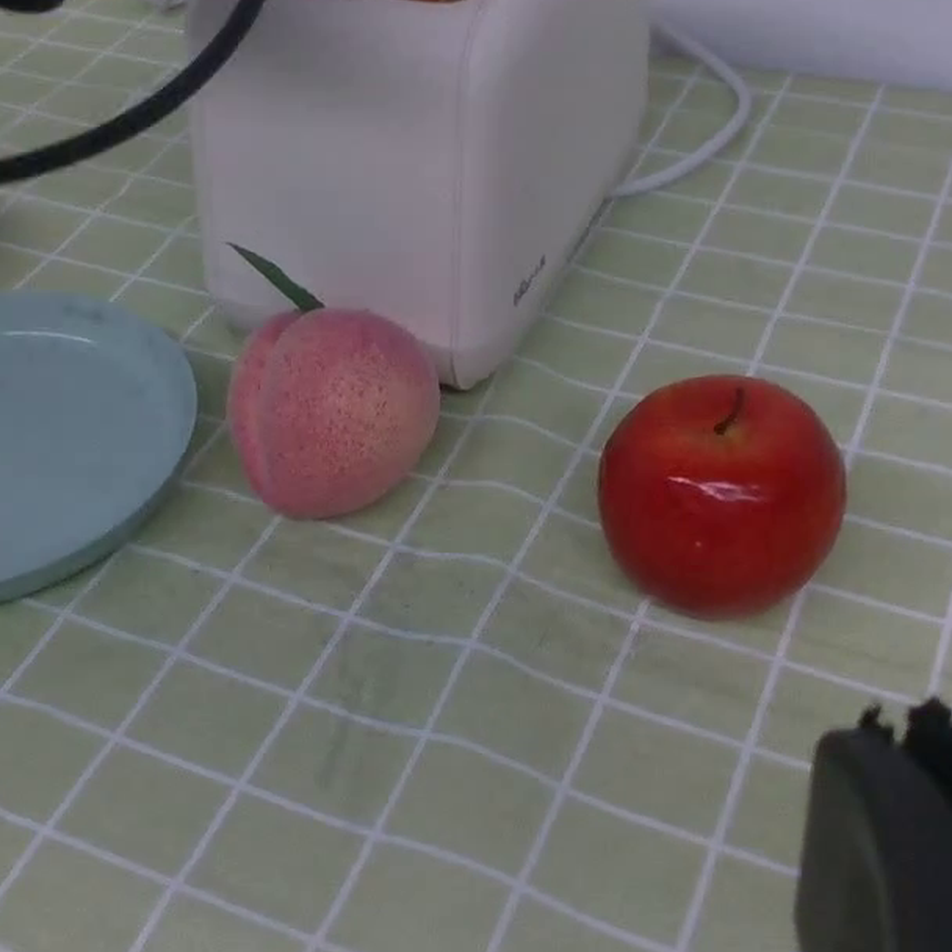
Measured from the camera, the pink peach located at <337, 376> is 0.501 m away.
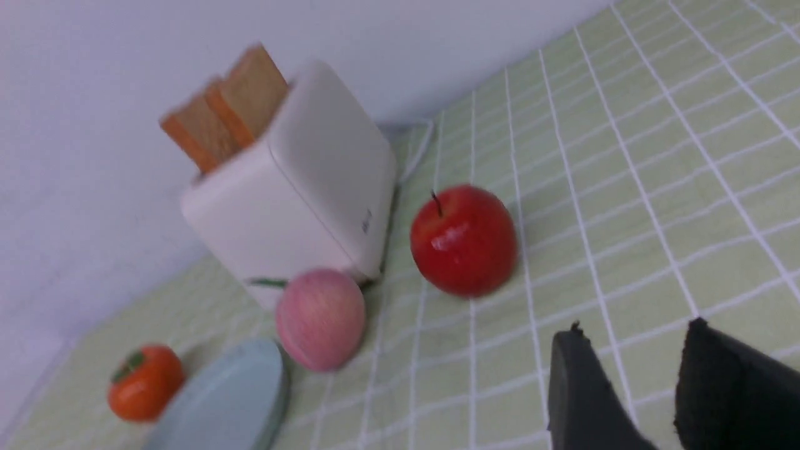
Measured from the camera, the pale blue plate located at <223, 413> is 0.542 m away.
